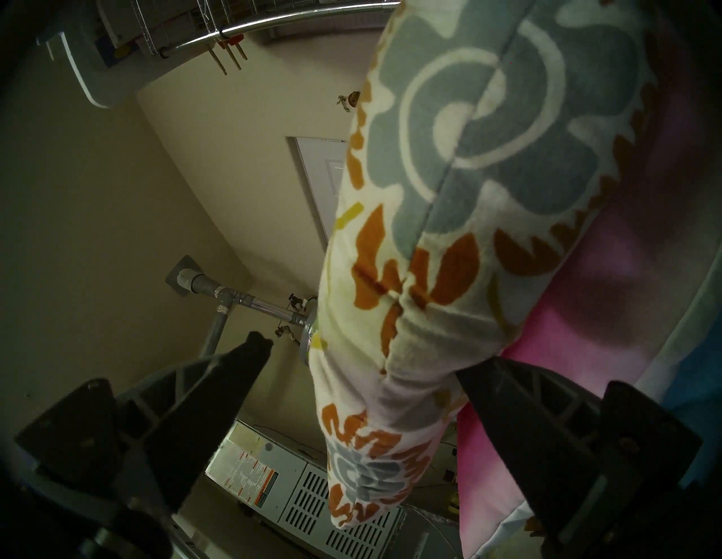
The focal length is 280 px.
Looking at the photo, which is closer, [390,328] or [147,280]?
[390,328]

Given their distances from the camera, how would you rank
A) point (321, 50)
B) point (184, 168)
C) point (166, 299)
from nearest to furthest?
1. point (321, 50)
2. point (184, 168)
3. point (166, 299)

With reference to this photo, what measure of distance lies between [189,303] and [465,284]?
2.642m

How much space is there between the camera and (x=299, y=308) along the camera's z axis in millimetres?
2399

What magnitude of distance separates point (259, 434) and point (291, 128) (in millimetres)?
1554

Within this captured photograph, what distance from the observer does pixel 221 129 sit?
136.9cm

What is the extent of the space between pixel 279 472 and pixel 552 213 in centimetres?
163.0

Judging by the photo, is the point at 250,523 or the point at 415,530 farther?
the point at 250,523

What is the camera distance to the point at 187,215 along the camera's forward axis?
2013 mm

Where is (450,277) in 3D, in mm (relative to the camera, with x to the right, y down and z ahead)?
(25, 0, 75)

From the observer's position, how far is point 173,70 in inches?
44.84

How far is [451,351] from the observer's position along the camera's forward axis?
8.6cm

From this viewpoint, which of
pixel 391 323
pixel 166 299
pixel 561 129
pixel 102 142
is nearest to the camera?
pixel 561 129

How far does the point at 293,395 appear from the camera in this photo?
2.133 metres

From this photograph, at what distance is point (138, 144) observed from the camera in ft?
4.976

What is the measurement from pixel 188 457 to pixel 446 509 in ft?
5.915

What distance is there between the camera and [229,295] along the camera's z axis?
1970mm

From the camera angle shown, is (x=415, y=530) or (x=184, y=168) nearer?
(x=415, y=530)

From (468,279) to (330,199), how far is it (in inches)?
59.64

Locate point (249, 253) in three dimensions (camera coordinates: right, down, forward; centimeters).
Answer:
(-99.4, -22.2, 245.0)

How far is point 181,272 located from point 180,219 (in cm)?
42.2

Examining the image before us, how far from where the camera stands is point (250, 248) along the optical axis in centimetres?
237.4

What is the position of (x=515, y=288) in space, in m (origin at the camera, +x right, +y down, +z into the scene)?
(0.044, 0.003, 0.075)
